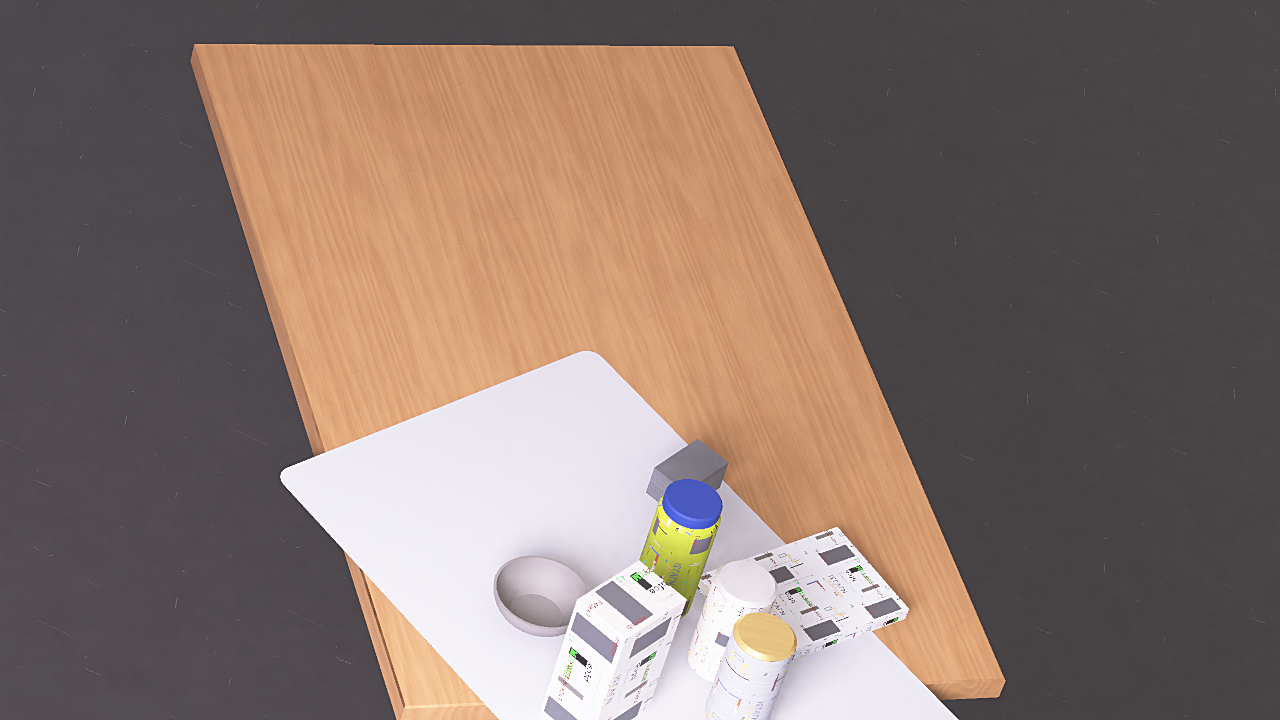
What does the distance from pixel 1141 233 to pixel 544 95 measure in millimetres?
1776

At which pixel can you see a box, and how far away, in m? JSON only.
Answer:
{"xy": [615, 648], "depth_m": 4.746}

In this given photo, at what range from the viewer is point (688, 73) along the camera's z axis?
5663mm

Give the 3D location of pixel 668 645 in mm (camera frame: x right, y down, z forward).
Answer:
(28, 284, 4830)

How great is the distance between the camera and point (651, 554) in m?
4.94

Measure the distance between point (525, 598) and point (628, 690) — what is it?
19.6 centimetres

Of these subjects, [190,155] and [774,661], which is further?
[190,155]

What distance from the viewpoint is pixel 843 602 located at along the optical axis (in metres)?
5.05

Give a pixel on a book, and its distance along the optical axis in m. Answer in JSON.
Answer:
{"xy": [825, 591], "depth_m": 5.060}

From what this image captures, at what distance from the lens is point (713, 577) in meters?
5.04

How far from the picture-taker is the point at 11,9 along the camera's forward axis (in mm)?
6886

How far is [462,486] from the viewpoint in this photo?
199.49 inches

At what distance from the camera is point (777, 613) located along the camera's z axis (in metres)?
5.02

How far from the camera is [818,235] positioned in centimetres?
694.8

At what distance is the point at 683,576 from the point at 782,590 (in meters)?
0.15

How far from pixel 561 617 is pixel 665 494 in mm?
172

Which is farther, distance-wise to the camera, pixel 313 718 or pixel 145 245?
pixel 145 245

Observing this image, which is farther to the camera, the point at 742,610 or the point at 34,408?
the point at 34,408

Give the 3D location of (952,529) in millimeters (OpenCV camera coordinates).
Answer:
(422, 229, 6563)
